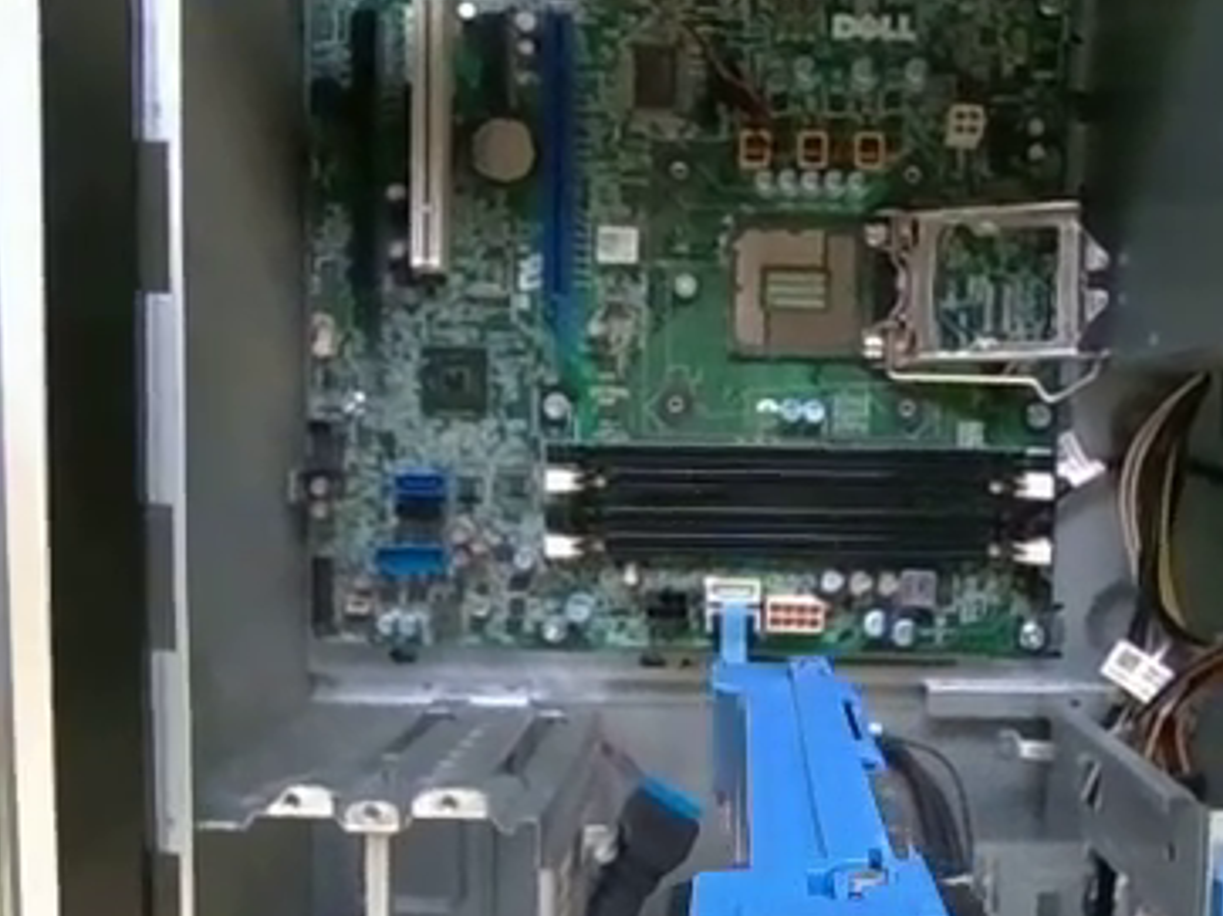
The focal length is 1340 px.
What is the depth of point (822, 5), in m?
0.42
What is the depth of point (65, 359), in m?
0.28
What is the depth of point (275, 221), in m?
0.40
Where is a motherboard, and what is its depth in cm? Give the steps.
Position in the image: (701, 312)
Edges: (312, 250), (1092, 250)
Span in pixels = 1092 − 312 = 780 px
Real span ≈ 24.7 cm
Distance = focal length × real span / span in pixels = 1340 × 24.7 / 780 = 42.4 cm
